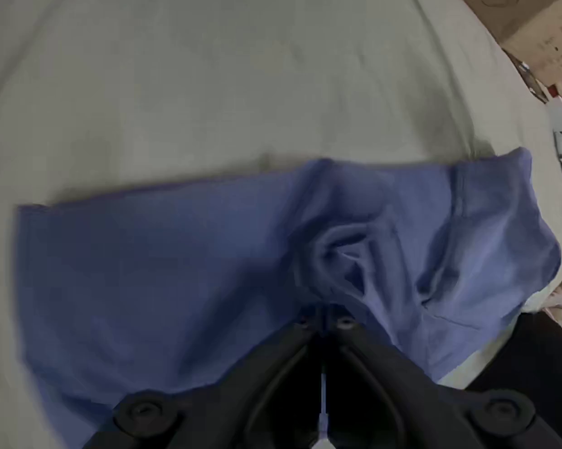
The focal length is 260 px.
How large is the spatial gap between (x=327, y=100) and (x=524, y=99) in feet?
1.847

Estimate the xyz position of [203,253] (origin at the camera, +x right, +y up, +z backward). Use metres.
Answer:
(-0.041, -0.015, -0.133)

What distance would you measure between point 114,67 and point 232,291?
0.556 feet

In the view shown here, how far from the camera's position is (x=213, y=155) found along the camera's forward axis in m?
0.143

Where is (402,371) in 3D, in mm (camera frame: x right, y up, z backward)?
(32, -43, -60)

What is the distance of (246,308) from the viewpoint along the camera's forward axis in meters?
0.133

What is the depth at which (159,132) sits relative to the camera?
137 millimetres

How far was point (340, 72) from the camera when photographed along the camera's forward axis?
184 millimetres

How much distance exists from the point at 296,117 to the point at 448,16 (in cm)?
48.4

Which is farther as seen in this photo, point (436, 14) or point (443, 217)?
point (436, 14)

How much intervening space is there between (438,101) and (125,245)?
299mm

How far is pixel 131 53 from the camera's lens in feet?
0.463

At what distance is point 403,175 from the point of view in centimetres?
17.3

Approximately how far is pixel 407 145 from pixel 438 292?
12.0 centimetres

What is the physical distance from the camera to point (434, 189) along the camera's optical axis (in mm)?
179

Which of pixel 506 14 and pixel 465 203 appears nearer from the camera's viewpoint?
pixel 465 203

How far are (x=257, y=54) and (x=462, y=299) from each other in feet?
0.826

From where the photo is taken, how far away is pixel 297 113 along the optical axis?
0.536 feet

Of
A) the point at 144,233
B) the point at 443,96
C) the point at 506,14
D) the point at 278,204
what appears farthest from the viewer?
the point at 506,14

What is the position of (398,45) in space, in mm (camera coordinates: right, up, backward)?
(126, 202, -221)

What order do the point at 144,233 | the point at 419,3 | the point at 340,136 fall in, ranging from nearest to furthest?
1. the point at 144,233
2. the point at 340,136
3. the point at 419,3

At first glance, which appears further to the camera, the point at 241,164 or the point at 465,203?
the point at 465,203

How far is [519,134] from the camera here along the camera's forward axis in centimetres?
27.8
